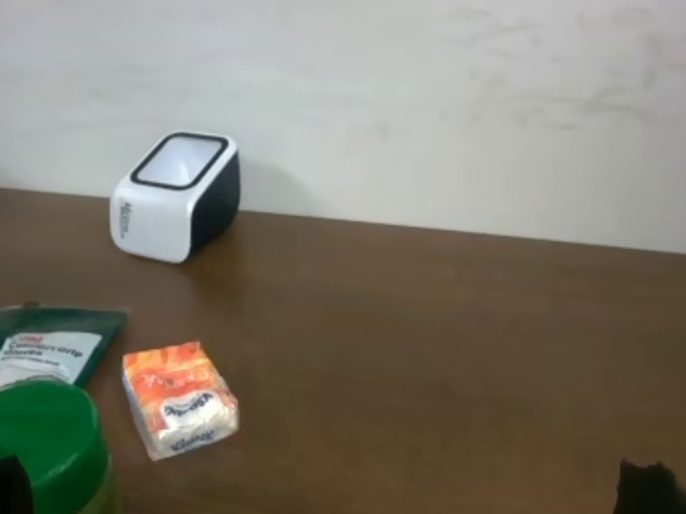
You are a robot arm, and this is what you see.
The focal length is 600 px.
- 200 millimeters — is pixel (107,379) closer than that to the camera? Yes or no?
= No
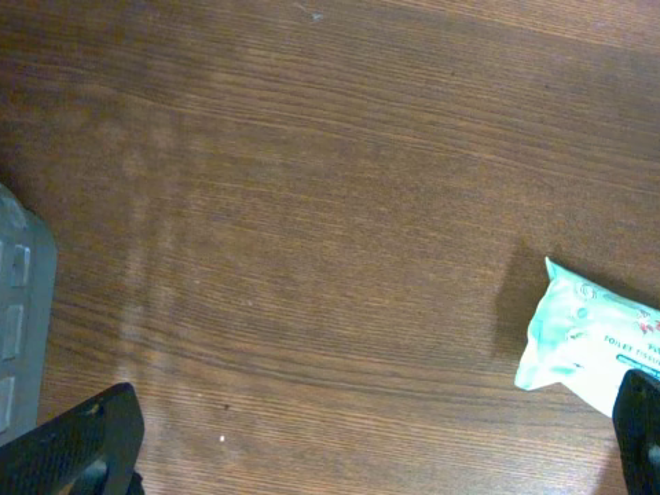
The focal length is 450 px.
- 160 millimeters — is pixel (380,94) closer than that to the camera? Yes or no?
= No
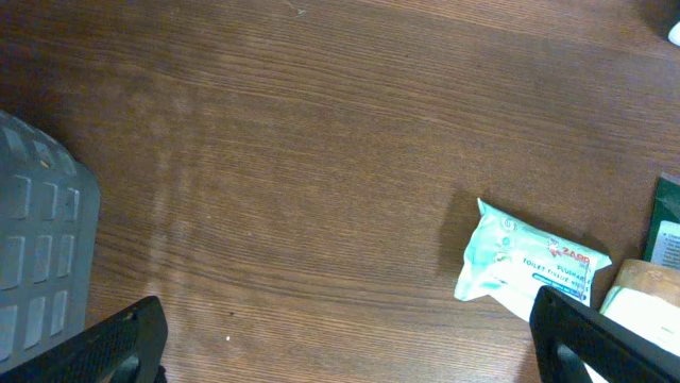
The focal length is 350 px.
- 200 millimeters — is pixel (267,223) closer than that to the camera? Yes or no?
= No
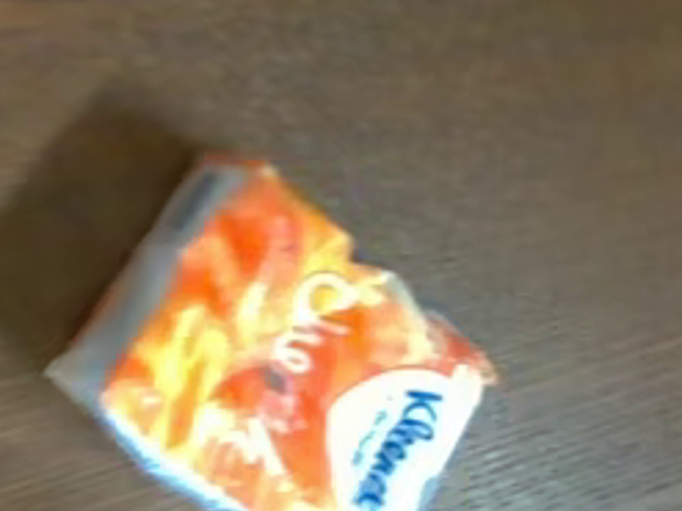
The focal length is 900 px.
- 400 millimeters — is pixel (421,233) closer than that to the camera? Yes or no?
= Yes
